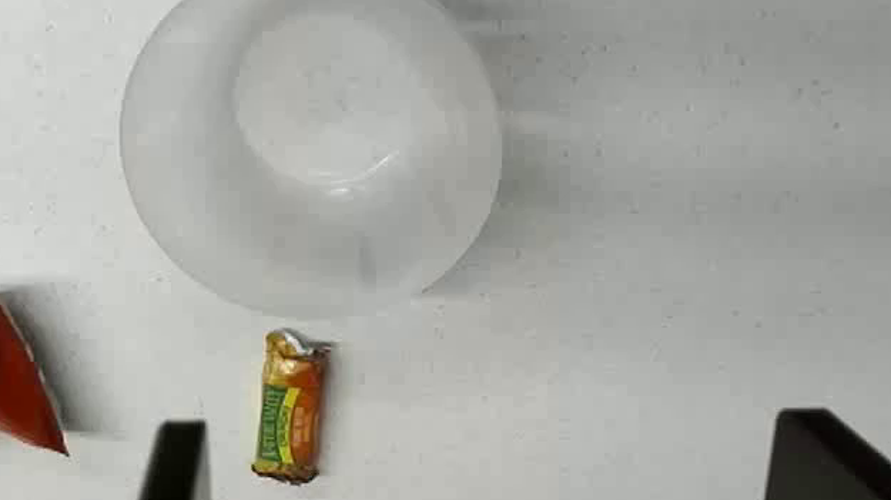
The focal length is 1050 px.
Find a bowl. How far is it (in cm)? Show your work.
Location: (177, 151)
Edge pixels: (120, 137), (503, 137)
Apparent size = 503 - 120 = 383 px
Actual size ~ 19.9 cm
Depth = focal length * actual size / apparent size = 1050 * 19.9 / 383 = 54.6 cm
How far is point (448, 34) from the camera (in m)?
0.501
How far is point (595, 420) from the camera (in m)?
0.703
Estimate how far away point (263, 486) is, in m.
0.763
